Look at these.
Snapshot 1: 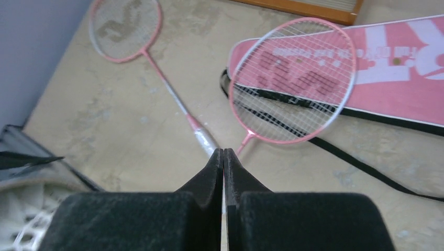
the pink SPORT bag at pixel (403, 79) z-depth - 35.0 centimeters
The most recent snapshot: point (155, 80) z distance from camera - 52.1 centimeters
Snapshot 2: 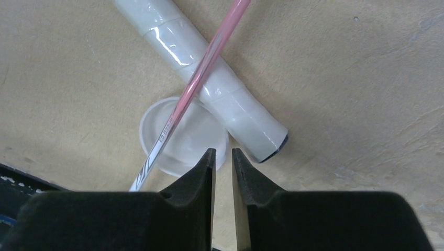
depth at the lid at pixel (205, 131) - 17.0 centimeters
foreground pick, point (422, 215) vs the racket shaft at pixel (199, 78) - The racket shaft at pixel (199, 78)
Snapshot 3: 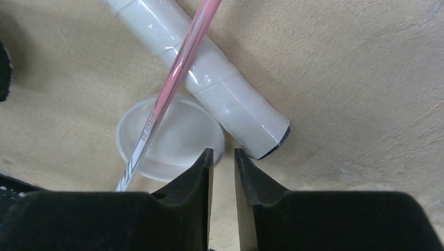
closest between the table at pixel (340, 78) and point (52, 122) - The table at pixel (340, 78)
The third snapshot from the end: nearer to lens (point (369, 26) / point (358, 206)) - Point (358, 206)
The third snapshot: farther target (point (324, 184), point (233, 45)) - Point (324, 184)
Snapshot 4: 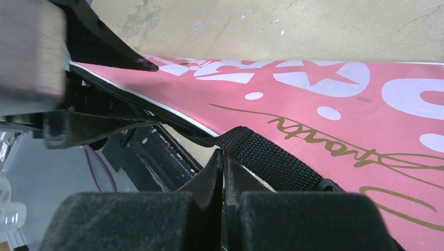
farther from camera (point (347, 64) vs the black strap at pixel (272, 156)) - Point (347, 64)
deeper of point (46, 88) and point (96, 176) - Point (96, 176)
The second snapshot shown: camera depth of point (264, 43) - 13.8 centimeters
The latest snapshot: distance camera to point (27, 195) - 61.3 centimeters
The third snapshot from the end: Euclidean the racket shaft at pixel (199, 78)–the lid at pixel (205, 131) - 5.4 centimeters
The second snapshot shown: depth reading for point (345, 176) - 16.9 centimeters
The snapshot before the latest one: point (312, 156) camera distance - 15.1 centimeters
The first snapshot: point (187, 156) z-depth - 46.5 centimeters
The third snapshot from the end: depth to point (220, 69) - 12.9 centimeters
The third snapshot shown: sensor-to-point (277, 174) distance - 16.2 centimeters
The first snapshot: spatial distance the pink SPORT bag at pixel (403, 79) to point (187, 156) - 39.6 centimeters
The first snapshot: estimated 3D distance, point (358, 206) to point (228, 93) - 43.2 centimeters
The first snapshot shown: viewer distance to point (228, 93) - 45.7 centimeters
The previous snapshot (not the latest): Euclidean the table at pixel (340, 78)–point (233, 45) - 6.2 centimeters
